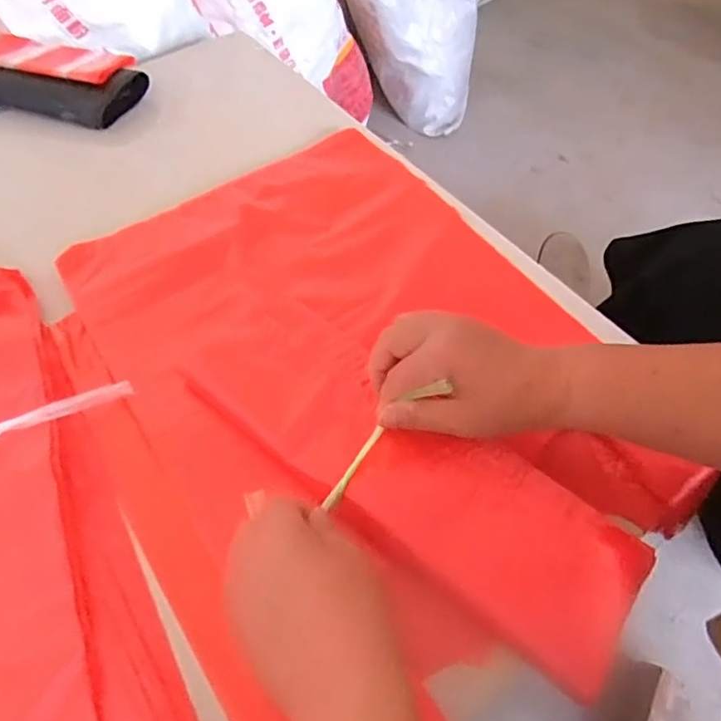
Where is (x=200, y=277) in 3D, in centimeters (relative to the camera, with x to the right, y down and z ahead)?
(-14.7, -7.9, 54.1)

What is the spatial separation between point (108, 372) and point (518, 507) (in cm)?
33.9

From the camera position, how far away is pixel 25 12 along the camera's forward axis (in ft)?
2.29

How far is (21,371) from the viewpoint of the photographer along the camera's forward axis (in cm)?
48.6

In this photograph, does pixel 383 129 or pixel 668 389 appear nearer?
pixel 668 389

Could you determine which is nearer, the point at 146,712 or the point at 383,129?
the point at 146,712

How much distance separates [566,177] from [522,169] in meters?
0.10

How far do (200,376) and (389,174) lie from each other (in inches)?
11.90

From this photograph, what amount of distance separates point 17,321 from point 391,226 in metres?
0.35

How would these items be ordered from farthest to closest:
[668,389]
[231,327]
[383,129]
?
[383,129], [231,327], [668,389]

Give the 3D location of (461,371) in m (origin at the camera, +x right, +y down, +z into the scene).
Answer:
(0.067, 0.005, 0.388)

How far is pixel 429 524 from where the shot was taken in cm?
40.7

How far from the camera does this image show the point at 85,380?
492 mm

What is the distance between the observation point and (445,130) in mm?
1300

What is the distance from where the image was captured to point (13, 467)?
43.4cm

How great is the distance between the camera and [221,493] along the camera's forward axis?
45.8cm

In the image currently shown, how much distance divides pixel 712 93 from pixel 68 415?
1.63 m

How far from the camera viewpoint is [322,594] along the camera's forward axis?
1.045 ft

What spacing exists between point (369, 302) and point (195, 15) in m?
0.59

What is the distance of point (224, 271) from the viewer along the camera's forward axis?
547 mm

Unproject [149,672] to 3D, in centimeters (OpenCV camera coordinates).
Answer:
(-12.6, 18.4, 38.6)

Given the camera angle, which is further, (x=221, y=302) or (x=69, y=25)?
(x=69, y=25)

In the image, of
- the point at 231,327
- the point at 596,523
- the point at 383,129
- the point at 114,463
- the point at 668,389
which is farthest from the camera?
the point at 383,129
